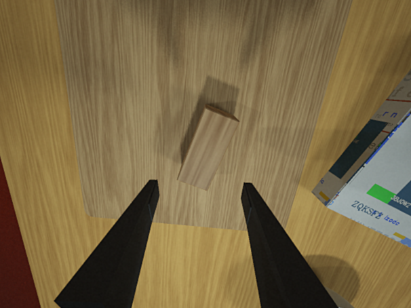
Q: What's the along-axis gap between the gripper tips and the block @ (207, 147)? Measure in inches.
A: ~2.8 inches
